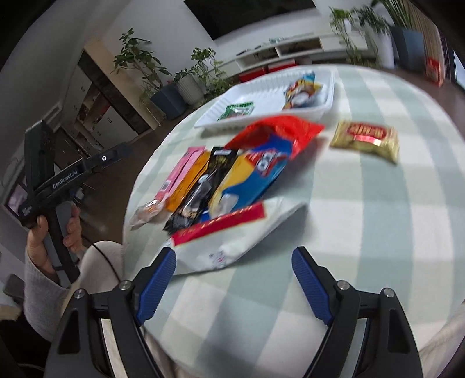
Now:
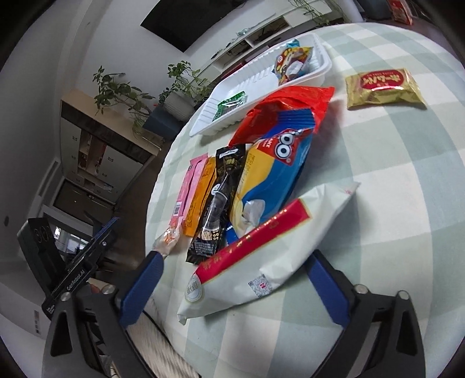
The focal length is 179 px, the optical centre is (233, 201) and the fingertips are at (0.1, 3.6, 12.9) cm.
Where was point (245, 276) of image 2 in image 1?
[208, 249]
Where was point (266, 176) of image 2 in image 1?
[244, 180]
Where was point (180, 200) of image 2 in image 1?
[170, 179]
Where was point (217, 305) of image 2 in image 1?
[181, 267]
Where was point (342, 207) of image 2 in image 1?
[286, 216]
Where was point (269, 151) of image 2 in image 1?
[252, 163]
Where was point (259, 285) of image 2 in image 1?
[217, 259]
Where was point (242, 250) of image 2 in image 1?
[210, 228]
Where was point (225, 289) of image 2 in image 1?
[190, 256]
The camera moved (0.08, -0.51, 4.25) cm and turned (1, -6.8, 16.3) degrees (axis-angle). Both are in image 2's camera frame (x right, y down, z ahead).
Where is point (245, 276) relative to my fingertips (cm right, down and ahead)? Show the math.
Same point in image 1: (208, 249)
Lens distortion: too large to triangulate
Depth ≈ 11.7 cm
Right of the camera ≈ 0.9 cm
Down from the camera ≈ 5.2 cm
Offset = (right, down, depth) - fingertips = (0.9, 5.2, 11.7) - (0.1, 3.6, 12.9) = (0.8, 1.6, -1.2) cm
Between the fingers? maybe
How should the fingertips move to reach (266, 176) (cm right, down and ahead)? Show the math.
Same point in image 1: (244, 180)
Lens distortion: small
Corrected for the turn = (244, 180) rotated by (-1, 6.8, -16.3) degrees = (259, 178)
Parallax in x = 259 - 266 = -7 px, too small to triangulate
Depth ≈ 12.9 cm
Right of the camera = (x - centre x) · depth / focal length = (266 - 233) · 12.9 / 179 = 2.4 cm
Down from the camera = (y - centre y) · depth / focal length = (176 - 201) · 12.9 / 179 = -1.8 cm
Offset = (right, down, depth) - fingertips = (2.4, -1.8, 12.9) - (0.1, 3.6, 12.9) = (2.3, -5.4, 0.0) cm
Between the fingers? no
